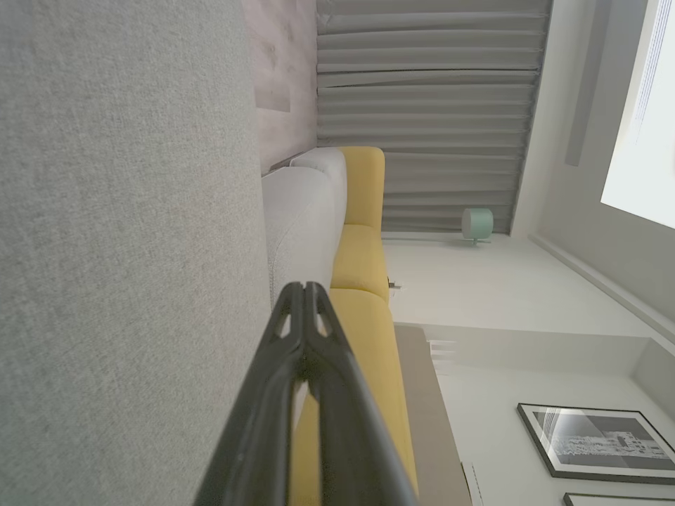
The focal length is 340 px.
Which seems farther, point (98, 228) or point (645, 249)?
point (645, 249)

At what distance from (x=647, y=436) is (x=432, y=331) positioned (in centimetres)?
107.2

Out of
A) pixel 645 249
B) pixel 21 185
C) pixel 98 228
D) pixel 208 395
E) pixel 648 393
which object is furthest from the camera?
pixel 645 249

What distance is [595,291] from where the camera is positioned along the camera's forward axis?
2576 millimetres

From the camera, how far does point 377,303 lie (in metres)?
1.689

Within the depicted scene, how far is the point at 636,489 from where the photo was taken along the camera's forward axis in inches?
54.62

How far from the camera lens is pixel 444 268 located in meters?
2.916

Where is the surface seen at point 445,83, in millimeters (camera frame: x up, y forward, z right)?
(1602, 3396, 1014)

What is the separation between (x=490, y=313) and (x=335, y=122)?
93.75 inches

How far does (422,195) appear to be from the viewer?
3.766 metres

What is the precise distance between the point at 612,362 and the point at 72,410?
2639 mm

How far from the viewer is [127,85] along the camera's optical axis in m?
0.161

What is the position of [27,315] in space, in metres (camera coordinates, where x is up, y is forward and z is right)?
(-0.022, 0.108, -0.111)

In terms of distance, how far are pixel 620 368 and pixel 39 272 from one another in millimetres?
2717

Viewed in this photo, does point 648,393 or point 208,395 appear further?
point 648,393

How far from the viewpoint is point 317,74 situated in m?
3.339

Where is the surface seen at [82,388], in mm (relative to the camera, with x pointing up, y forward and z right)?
(-58, 132, -109)

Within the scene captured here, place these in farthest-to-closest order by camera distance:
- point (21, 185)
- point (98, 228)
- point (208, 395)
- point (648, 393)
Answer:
point (648, 393) → point (208, 395) → point (98, 228) → point (21, 185)

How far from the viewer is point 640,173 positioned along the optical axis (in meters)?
2.660

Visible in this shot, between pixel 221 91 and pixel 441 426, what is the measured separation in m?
1.427

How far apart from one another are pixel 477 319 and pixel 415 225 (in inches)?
73.70

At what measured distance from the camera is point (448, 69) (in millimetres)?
3350

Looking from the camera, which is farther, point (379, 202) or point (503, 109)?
point (503, 109)
